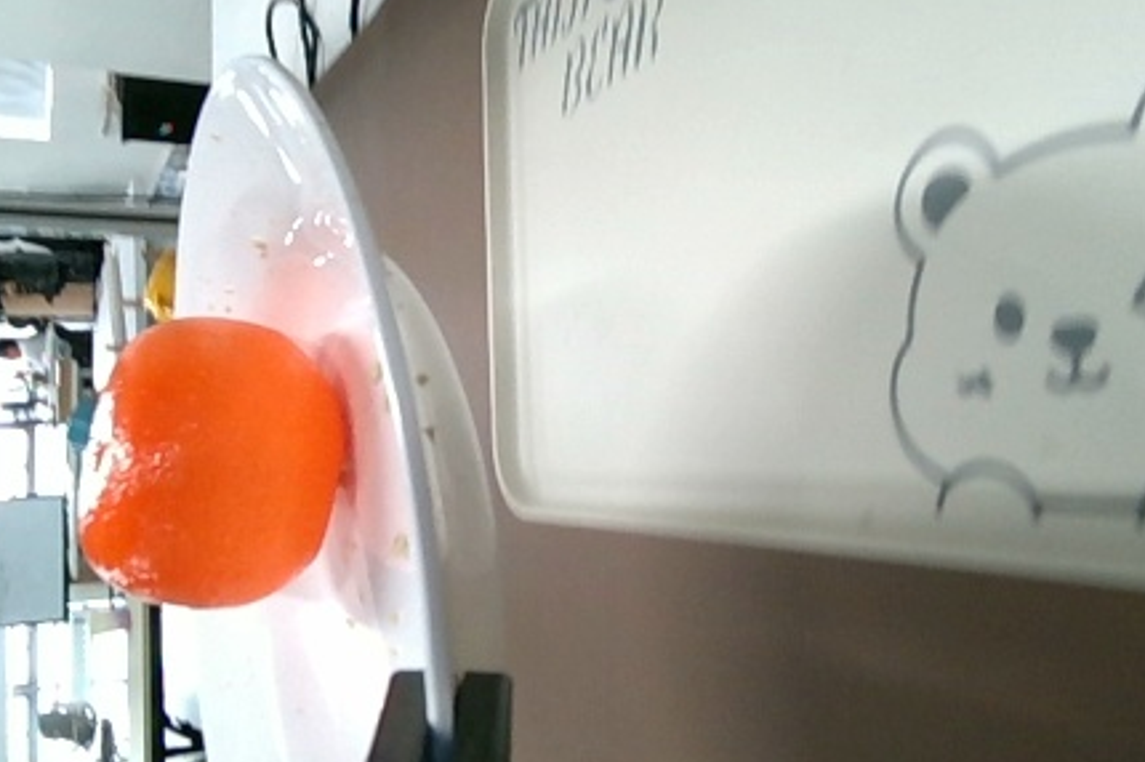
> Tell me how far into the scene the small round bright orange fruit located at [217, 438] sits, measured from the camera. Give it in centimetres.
21.4 cm
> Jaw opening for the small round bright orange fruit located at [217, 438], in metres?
0.051 m
